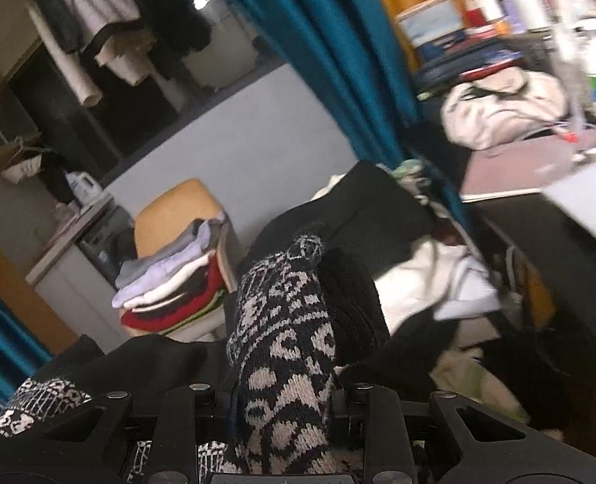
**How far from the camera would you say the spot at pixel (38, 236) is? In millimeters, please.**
That's 2244 millimeters.

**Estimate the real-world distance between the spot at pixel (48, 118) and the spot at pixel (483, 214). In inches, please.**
It comes to 119.5 inches.

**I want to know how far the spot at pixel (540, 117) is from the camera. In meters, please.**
It's roughly 0.588 meters from the lens.

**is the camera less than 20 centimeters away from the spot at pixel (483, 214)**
no

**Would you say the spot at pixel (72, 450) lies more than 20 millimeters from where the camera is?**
yes

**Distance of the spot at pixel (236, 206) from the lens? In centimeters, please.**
268.7 centimeters.

